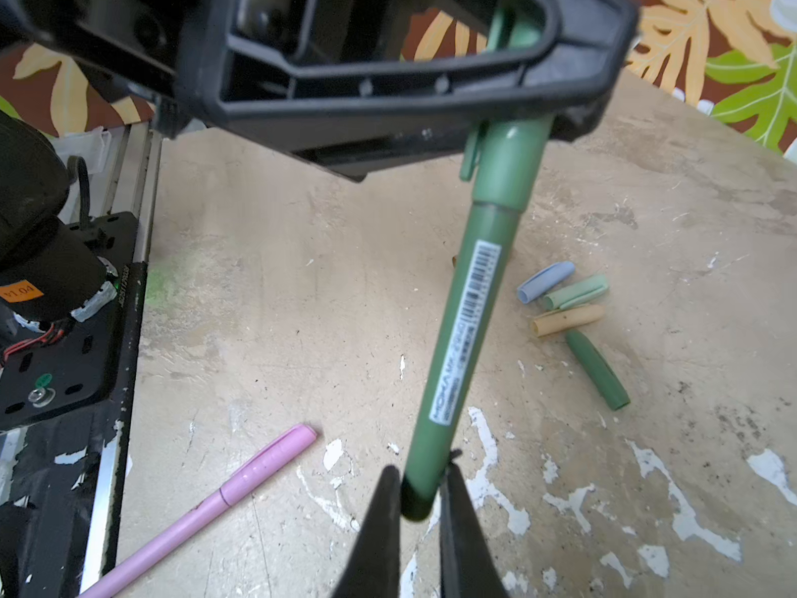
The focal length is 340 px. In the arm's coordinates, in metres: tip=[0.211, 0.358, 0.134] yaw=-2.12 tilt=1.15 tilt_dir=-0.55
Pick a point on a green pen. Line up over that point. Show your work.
Green pen: pixel (474, 317)
Where the gripper would land: (410, 539)
Gap right in the picture ≈ 0.015 m
Gap up in the picture ≈ 0.023 m
Picture right, in the arm's axes = (cos(yaw), sin(yaw)) = (cos(-2.12), sin(-2.12)) = (-0.522, -0.853)
Picture up, in the arm's axes = (-sin(yaw), cos(yaw)) = (0.853, -0.522)
Move = gap right × picture right + gap up × picture up = 0.015 × (-0.522, -0.853) + 0.023 × (0.853, -0.522) = (0.012, -0.025) m
Goal = tip + move = (0.211, 0.358) + (0.012, -0.025) = (0.223, 0.333) m
Length of the move = √(0.012² + (-0.025)²) = 0.028 m
Lined up already (within 0.02 m)? 0.028 ≥ 0.02, so no
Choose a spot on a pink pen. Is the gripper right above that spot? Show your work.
Pink pen: pixel (222, 490)
Where the gripper would land: (410, 539)
Gap right in the picture ≈ -0.109 m
Gap up in the picture ≈ 0.023 m
Picture right, in the arm's axes = (cos(yaw), sin(yaw)) = (cos(-2.12), sin(-2.12)) = (-0.522, -0.853)
Picture up, in the arm's axes = (-sin(yaw), cos(yaw)) = (0.853, -0.522)
Move = gap right × picture right + gap up × picture up = -0.109 × (-0.522, -0.853) + 0.023 × (0.853, -0.522) = (0.077, 0.081) m
Goal = tip + move = (0.211, 0.358) + (0.077, 0.081) = (0.288, 0.439) m
Length of the move = √(0.077² + 0.081²) = 0.112 m
Lined up (within 0.02 m)? 0.112 ≥ 0.02, so no
